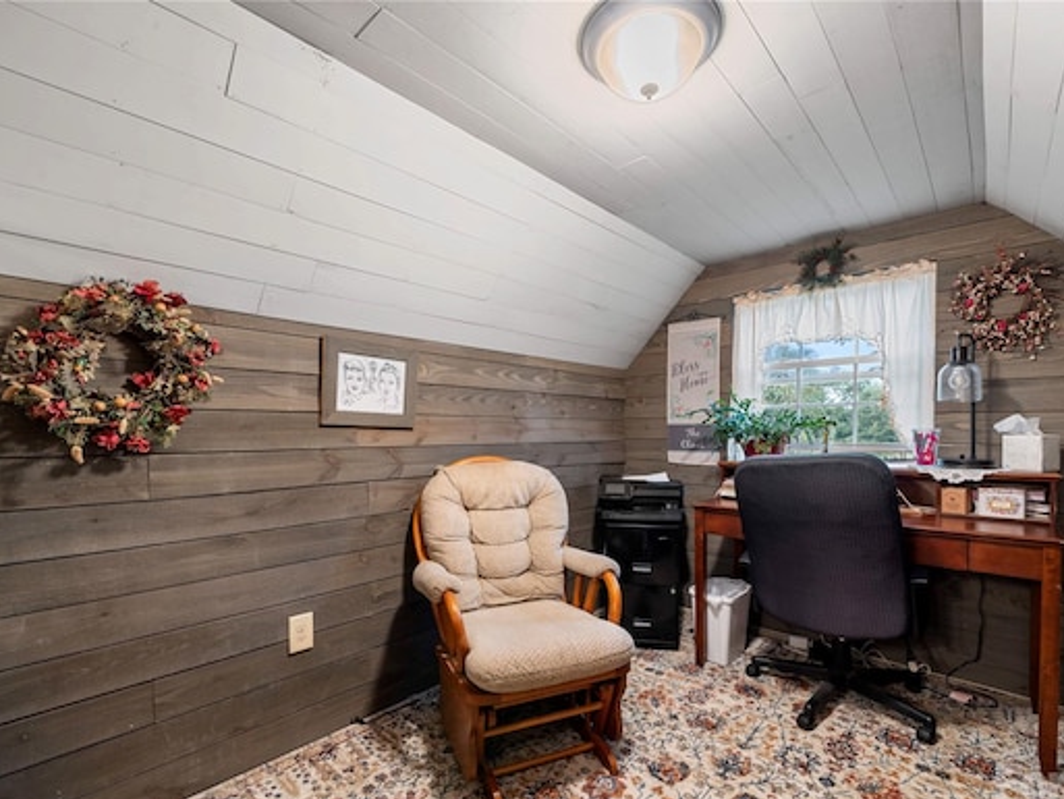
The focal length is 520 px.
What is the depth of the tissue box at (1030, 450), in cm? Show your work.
Edge pixels: (1000, 453), (1060, 453)
Physical size ≈ 22.9 cm
Size in the image = 1060 - 1000 = 60 px
Distance from the camera = focal length × physical size / size in the image = 520 × 22.9 / 60 = 198.5 cm
